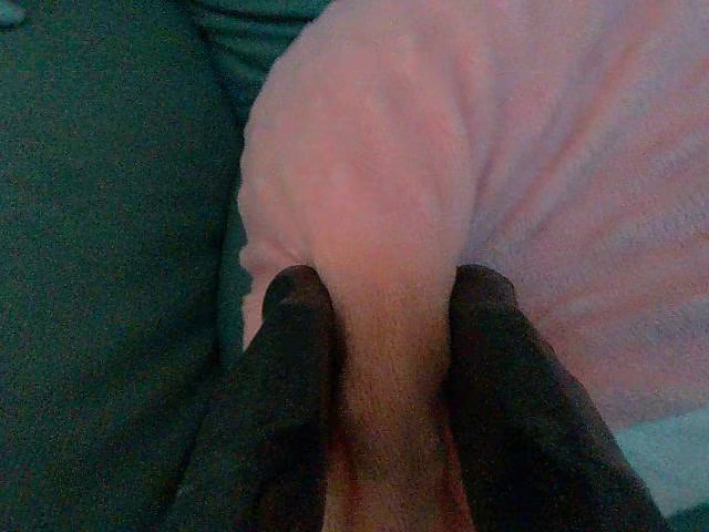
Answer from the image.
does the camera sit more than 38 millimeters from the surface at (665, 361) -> yep
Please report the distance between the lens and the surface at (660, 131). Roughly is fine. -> I'd estimate 9 centimeters.
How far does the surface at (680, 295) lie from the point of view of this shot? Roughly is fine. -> About 9 centimeters from the camera.
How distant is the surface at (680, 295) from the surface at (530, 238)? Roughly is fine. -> Estimated: 3 centimeters.
